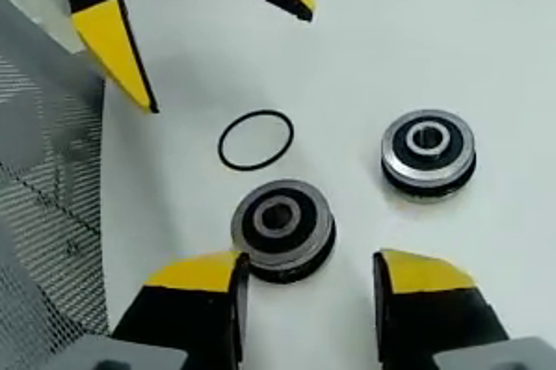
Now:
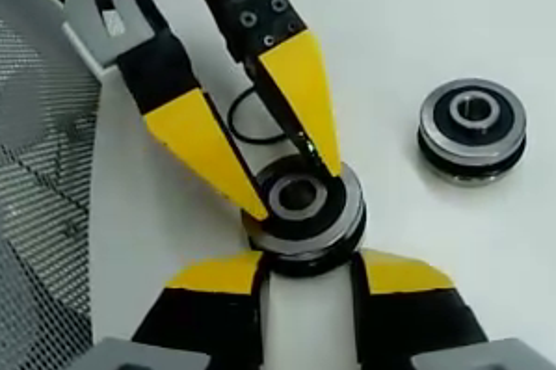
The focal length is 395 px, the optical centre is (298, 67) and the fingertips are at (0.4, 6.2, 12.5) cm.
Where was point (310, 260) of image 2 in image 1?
[288, 269]
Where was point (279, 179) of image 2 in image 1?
[262, 202]
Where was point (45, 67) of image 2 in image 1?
[40, 93]
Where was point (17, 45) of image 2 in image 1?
[11, 71]
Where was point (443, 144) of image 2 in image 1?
[401, 170]
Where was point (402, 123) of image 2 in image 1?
[367, 151]
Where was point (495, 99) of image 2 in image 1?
[447, 128]
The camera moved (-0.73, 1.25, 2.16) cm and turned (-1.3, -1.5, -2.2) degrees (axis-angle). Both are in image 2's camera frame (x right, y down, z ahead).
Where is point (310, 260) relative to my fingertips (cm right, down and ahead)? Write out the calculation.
Same point in image 1: (288, 269)
Lens distortion: too large to triangulate
Estimated depth ≈ 11.3 cm
Right of the camera ≈ 0.4 cm
Down from the camera ≈ 6.0 cm
From the fingertips = (right, down, depth) - fingertips = (0.4, 6.0, 11.3) - (0.4, 6.2, 12.5) = (0.0, -0.2, -1.2) cm
If I closed now, would that point be between the fingertips? yes
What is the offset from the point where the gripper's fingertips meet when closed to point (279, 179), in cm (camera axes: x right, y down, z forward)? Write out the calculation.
Same point in image 1: (262, 202)
Lens distortion: too large to triangulate
Estimated depth ≈ 13.2 cm
Right of the camera = (x - centre x) × depth / focal length = (279 - 298) × 13.2 / 395 = -0.6 cm
Down from the camera = (y - centre y) × depth / focal length = (179 - 67) × 13.2 / 395 = 3.7 cm
From the fingertips = (right, down, depth) - fingertips = (-0.6, 3.7, 13.2) - (0.4, 6.2, 12.5) = (-1.0, -2.5, 0.7) cm
If I closed now, would that point be between the fingertips? no
